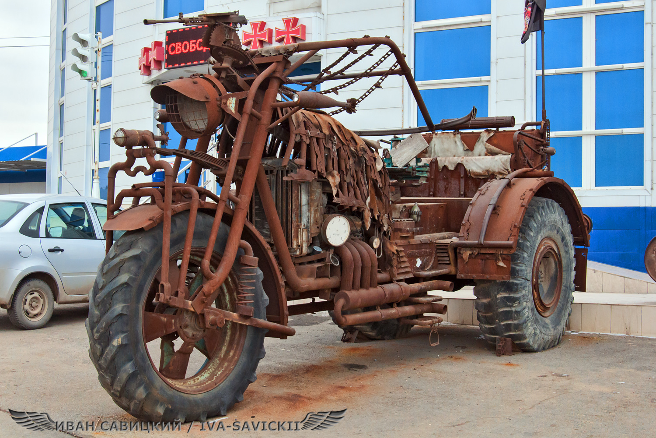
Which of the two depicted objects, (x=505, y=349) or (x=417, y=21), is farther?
(x=417, y=21)

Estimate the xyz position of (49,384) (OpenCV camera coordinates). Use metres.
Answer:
(-2.18, 1.30, 4.98)

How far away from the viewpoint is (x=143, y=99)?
62.6ft

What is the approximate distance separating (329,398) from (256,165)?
1.76 m

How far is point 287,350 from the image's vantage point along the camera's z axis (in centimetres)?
650

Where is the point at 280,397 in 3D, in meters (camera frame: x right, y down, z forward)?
(-0.35, 1.30, 4.62)

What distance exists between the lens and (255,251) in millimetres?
4484

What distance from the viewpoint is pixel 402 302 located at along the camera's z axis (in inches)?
238

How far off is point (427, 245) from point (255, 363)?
253 centimetres

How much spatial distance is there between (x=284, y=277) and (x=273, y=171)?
0.85m

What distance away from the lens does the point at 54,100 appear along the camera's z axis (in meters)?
25.4

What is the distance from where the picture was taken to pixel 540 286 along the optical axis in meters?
6.65

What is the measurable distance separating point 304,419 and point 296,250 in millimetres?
1312

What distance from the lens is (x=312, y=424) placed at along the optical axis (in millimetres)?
3994

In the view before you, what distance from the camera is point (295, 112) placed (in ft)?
15.5

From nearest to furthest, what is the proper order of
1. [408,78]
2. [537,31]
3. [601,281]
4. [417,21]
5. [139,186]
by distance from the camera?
[139,186] < [408,78] < [601,281] < [537,31] < [417,21]

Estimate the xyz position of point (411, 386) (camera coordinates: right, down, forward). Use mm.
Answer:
(655, 1319, 4996)

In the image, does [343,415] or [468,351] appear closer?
[343,415]

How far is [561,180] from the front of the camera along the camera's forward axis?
6961 millimetres

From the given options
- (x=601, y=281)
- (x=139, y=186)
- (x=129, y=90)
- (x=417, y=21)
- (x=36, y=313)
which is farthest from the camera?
(x=129, y=90)

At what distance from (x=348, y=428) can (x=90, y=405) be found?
1.79 metres

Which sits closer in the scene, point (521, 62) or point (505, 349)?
point (505, 349)

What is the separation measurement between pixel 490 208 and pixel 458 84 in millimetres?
7858
